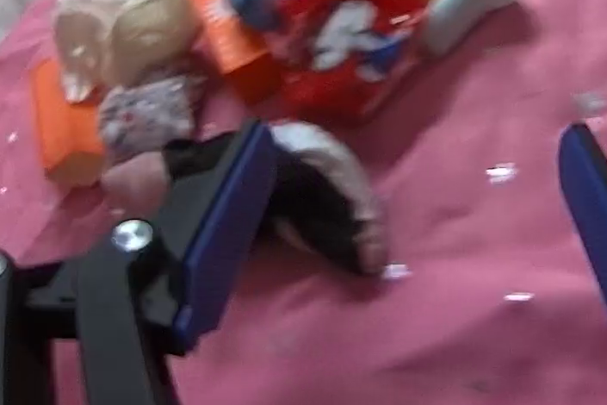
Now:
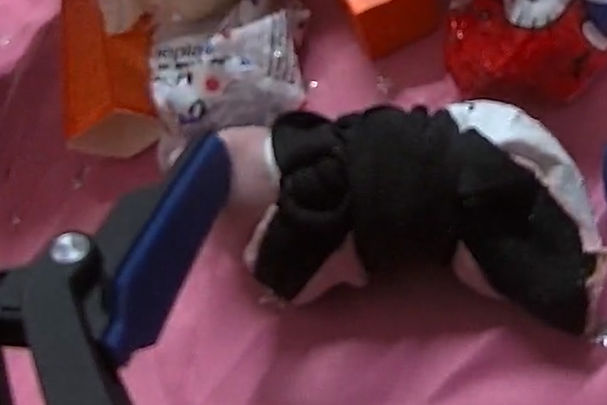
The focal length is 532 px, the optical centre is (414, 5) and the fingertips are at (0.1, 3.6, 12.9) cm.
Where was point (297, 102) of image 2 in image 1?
[185, 133]
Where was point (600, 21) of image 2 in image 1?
[375, 63]
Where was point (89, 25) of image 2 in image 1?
[55, 95]
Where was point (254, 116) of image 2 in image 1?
[157, 144]
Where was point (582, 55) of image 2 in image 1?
[358, 87]
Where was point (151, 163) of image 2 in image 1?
[101, 188]
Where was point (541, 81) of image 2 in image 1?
[339, 107]
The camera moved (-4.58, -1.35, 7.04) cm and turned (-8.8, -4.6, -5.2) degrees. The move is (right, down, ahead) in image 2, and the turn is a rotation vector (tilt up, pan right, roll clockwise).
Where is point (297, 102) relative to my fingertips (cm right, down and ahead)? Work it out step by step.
Same point in image 1: (185, 133)
Lens distortion: too large to triangulate
Depth ≈ 14.1 cm
Right of the camera = (x - centre x) × depth / focal length = (297 - 414) × 14.1 / 532 = -3.1 cm
Down from the camera = (y - centre y) × depth / focal length = (102 - 5) × 14.1 / 532 = 2.6 cm
Offset = (right, down, depth) - fingertips = (-3.1, 2.6, 14.1) - (0.1, 3.6, 12.9) = (-3.2, -1.0, 1.2) cm
Between the fingers? maybe
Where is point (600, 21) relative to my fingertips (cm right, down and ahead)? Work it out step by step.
Same point in image 1: (375, 63)
Lens distortion: small
Without the rotation = (375, 63) rotated by (8.8, 4.6, 5.2) degrees = (417, -21)
Shift in x = 417 - 600 = -183 px
Pixels from centre = 417 - 414 = 3 px
Depth = (focal length × move right - pixels from centre × move ahead) / shift = (532 × (-4.58) - 3 × 7.04) / (-183) = (-2436.56 - 21.12) / (-183) = -2457.68 / (-183) = 13.4 cm
Right of the camera ≈ 4.9 cm
Down from the camera ≈ 0.4 cm
Offset = (right, down, depth) - fingertips = (4.9, 0.4, 13.4) - (0.1, 3.6, 12.9) = (4.8, -3.2, 0.5) cm
Between the fingers? no
